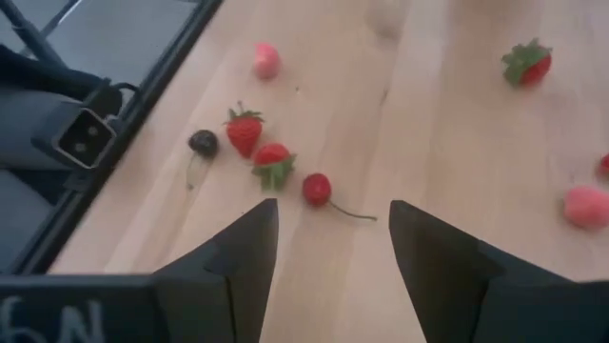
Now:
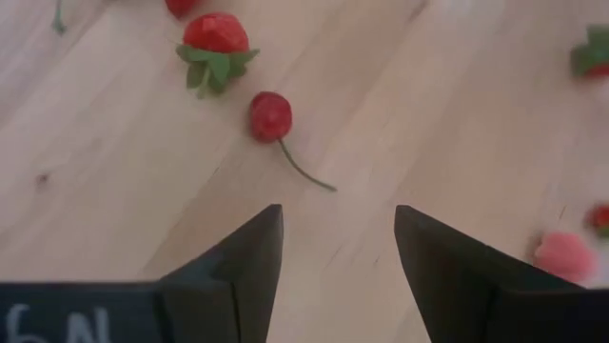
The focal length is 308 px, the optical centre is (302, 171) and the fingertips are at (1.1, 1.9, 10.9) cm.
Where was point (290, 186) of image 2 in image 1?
[346, 227]
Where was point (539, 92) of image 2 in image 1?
[495, 106]
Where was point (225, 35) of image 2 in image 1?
[275, 153]
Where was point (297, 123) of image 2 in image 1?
[335, 186]
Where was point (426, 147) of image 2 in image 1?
[429, 168]
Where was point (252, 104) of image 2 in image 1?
[303, 185]
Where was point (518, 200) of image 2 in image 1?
[524, 179]
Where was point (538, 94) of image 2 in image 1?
[495, 108]
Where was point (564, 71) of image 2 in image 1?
[506, 87]
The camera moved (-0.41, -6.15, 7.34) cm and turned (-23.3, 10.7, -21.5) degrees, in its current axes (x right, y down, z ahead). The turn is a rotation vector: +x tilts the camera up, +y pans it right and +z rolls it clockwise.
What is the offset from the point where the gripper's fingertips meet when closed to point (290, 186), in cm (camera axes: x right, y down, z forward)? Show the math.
In image 1: (346, 227)
Lens distortion: small
Corrected for the turn = (346, 227) rotated by (23.3, -10.7, 21.5) degrees = (289, 104)
Parallax in y = 104 - 186 = -82 px
Pixels from centre = 104 - 171 = -67 px
Depth = (focal length * move down - pixels from centre * move ahead) / parallax = (308 * (-6.15) - (-67) * 7.34) / (-82) = (-1894.2 - (-491.78)) / (-82) = -1402.42 / (-82) = 17.1 cm
Right of the camera = (x - centre x) * depth / focal length = (290 - 302) * 17.1 / 308 = -0.7 cm
Down from the camera = (y - centre y) * depth / focal length = (186 - 171) * 17.1 / 308 = 0.8 cm
From the fingertips = (right, down, depth) - fingertips = (-0.7, 0.8, 17.1) - (1.1, 1.9, 10.9) = (-1.8, -1.1, 6.2) cm
Would closing now pinch that exact spot? no
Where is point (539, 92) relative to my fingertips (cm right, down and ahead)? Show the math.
In image 1: (495, 106)
Lens distortion: small
Corrected for the turn = (495, 106) rotated by (23.3, -10.7, 21.5) degrees = (475, 46)
Parallax in x = 475 - 539 = -64 px
Pixels from centre = 475 - 302 = 173 px
Depth = (focal length * move right - pixels from centre * move ahead) / parallax = (308 * (-0.41) - 173 * 7.34) / (-64) = (-126.28 - 1269.82) / (-64) = -1396.1 / (-64) = 21.8 cm
Right of the camera ≈ 16.9 cm
Down from the camera ≈ -5.7 cm
From the fingertips = (right, down, depth) - fingertips = (16.9, -5.7, 21.8) - (1.1, 1.9, 10.9) = (15.8, -7.6, 10.9) cm
Would closing now pinch that exact spot? no
